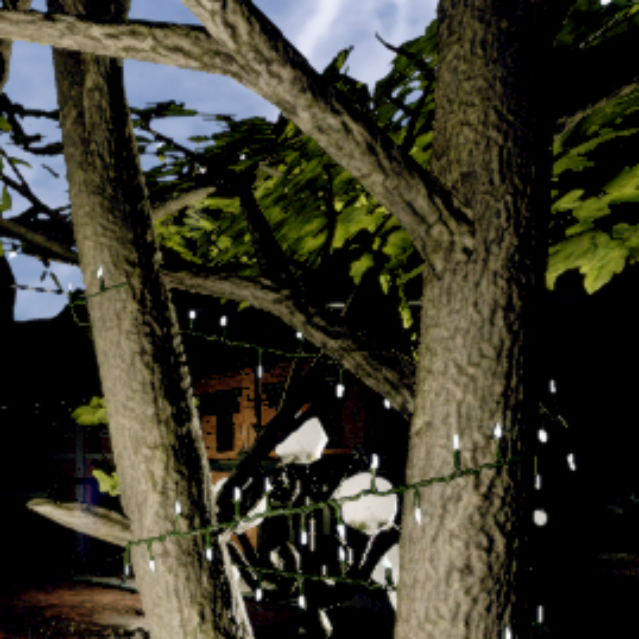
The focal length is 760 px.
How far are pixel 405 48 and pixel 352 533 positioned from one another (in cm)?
1938

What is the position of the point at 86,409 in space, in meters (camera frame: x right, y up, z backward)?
(-7.66, -2.99, -23.86)

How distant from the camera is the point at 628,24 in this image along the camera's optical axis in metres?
3.29

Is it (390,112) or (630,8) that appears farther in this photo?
(390,112)

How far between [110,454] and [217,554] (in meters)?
27.4

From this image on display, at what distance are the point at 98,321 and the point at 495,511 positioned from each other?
4.90 feet

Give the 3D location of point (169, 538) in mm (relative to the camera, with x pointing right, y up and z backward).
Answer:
(-509, -739, -2490)

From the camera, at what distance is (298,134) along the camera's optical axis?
15.5 feet

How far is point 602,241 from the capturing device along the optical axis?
8.11 ft

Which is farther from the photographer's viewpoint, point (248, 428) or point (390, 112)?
point (248, 428)

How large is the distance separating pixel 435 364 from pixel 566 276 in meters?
18.2

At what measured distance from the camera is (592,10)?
358 centimetres

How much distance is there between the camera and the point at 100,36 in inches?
75.8

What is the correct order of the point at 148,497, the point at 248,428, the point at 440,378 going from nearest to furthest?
the point at 440,378 → the point at 148,497 → the point at 248,428

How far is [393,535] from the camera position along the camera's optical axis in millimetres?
3206

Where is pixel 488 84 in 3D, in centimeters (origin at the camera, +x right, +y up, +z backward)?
(44, 65, -230)

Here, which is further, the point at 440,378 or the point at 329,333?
the point at 329,333

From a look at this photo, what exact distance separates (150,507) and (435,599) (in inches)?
37.6

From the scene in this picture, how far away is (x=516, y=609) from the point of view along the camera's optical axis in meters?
2.16

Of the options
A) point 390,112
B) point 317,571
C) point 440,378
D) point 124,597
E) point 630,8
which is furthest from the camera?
point 124,597

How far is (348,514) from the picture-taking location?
3.26 metres

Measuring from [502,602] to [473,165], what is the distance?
118cm

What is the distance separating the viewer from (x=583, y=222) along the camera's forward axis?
2.59 metres
